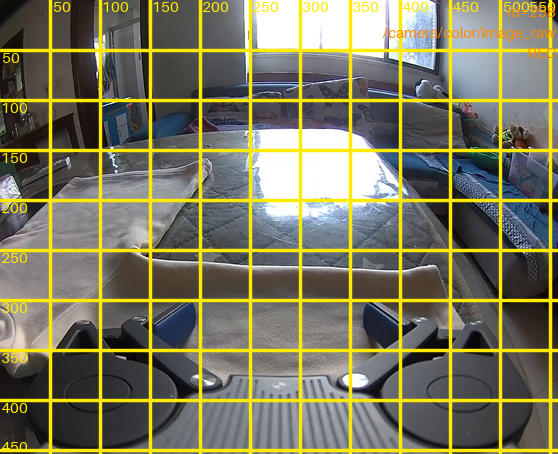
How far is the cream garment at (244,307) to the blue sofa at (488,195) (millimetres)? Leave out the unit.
1459

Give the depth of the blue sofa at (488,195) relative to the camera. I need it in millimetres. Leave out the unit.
1022

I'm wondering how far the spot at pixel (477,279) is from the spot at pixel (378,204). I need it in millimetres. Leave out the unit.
136

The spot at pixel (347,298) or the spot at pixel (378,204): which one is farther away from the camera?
spot at pixel (378,204)

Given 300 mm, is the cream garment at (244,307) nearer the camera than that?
yes

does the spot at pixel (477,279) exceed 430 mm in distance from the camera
no

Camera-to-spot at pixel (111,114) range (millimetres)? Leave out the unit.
2332

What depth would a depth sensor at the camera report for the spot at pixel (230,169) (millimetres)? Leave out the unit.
350

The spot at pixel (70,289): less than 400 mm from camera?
yes

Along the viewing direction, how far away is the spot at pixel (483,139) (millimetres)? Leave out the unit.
1488

